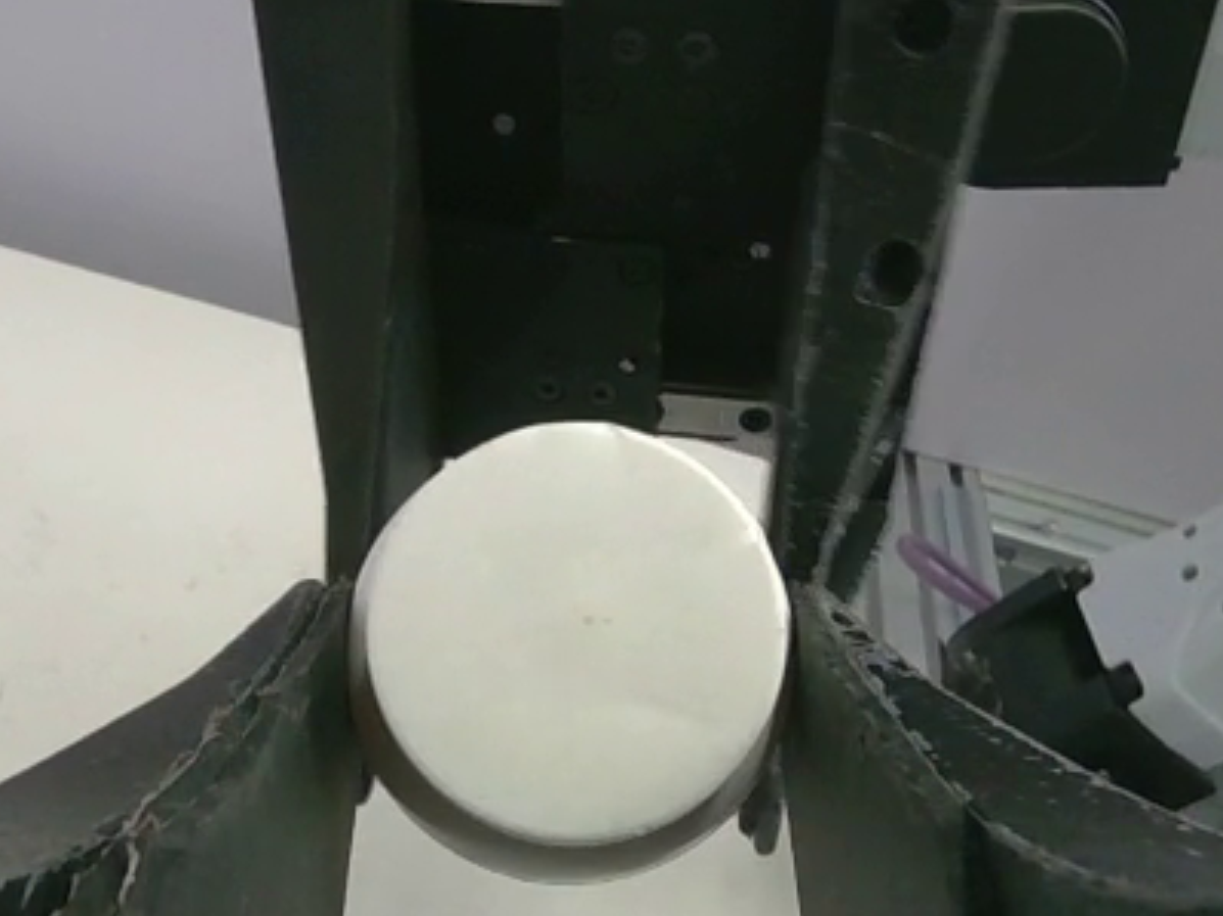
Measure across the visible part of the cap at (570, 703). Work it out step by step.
Actual span ≈ 4.4 cm
Endpoints: (570, 424), (570, 883)
Span in pixels = 883 - 424 = 459 px
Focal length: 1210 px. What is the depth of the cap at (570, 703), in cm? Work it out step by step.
Depth = focal length * actual span / span in pixels = 1210 * 4.4 / 459 = 11.6 cm
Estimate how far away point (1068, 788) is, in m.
0.08
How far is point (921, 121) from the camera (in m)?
0.16
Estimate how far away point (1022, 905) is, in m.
0.07
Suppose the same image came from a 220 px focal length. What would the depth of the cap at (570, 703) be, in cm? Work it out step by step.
Depth = focal length * actual span / span in pixels = 220 * 4.4 / 459 = 2.1 cm
